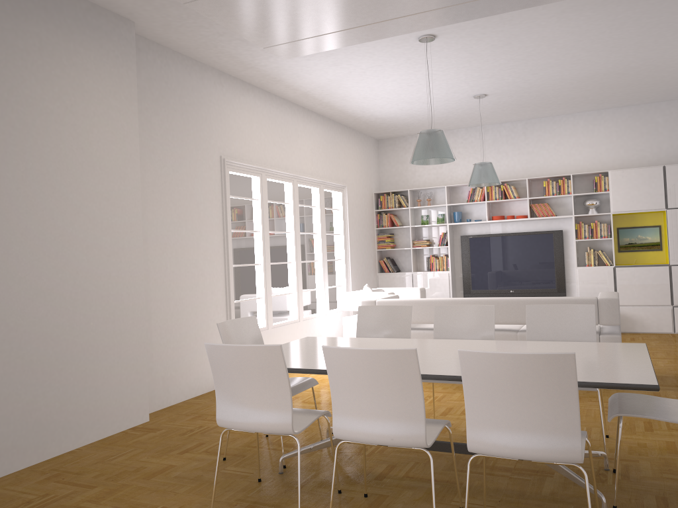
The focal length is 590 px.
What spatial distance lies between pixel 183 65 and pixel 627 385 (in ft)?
16.7

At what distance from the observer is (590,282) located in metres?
9.06

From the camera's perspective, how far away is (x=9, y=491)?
360 centimetres

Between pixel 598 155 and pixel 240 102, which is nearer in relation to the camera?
pixel 240 102

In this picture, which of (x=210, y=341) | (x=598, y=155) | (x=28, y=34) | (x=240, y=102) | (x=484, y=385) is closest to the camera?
(x=484, y=385)

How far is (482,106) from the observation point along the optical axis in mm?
8814

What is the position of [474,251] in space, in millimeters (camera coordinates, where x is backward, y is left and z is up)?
(-10047, -2317, -159)

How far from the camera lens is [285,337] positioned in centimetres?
758

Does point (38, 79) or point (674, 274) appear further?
point (674, 274)

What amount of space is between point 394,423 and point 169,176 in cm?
388

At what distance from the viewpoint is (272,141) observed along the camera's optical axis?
7.54 meters

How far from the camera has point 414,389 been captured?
8.79 feet

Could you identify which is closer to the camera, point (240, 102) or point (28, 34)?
point (28, 34)

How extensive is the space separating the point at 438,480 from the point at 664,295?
6.69 metres

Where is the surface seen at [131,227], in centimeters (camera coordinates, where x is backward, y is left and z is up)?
(-501, 177, 12)

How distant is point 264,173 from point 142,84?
2.15 metres

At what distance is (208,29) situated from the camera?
5418mm

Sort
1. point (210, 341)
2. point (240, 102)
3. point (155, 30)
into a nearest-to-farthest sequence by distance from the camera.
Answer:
point (155, 30) → point (210, 341) → point (240, 102)

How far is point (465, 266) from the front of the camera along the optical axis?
10.1 meters

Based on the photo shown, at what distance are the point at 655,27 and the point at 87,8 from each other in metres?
5.32

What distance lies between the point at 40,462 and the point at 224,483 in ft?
4.96

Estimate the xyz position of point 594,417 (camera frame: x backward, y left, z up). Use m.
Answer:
(-4.59, -2.00, -1.38)

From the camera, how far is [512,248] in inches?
385
